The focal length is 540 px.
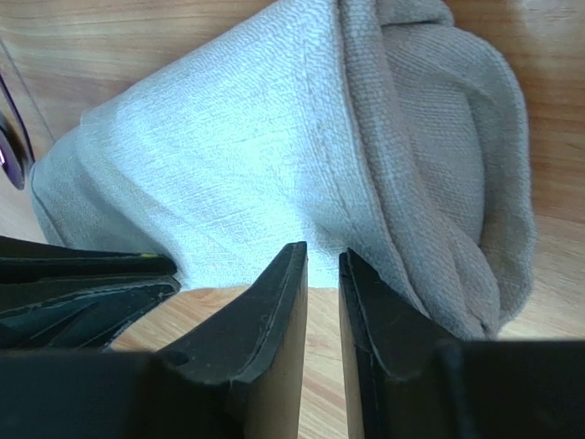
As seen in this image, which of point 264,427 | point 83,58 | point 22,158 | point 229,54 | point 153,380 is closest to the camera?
point 153,380

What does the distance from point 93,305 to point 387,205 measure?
6.35 inches

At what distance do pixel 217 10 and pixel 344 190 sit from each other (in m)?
0.075

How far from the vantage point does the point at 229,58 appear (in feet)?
0.465

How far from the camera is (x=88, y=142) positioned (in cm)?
22.7

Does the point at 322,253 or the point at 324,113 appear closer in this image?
the point at 324,113

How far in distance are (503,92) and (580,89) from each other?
0.049ft

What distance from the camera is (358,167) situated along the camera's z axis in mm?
117

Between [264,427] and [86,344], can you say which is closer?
[264,427]

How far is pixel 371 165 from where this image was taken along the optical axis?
0.118 meters

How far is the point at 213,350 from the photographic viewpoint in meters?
0.079

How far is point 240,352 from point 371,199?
0.052 metres

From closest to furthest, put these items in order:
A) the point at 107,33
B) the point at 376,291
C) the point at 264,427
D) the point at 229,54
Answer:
the point at 264,427 → the point at 376,291 → the point at 229,54 → the point at 107,33

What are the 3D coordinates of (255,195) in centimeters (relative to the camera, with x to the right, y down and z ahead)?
(-1.1, -0.8, 16.8)

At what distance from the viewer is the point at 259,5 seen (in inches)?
5.82

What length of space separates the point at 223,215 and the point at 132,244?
0.089 m

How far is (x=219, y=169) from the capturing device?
17.0cm

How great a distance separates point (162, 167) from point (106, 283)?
0.067 m

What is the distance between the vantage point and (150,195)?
0.699 ft

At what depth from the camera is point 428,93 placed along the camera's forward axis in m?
0.117

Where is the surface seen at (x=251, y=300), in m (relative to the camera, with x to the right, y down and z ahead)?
(-0.008, 0.015, 0.103)

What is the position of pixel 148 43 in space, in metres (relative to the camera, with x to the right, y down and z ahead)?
(-0.053, -0.064, 0.197)

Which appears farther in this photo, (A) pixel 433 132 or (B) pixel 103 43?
(B) pixel 103 43
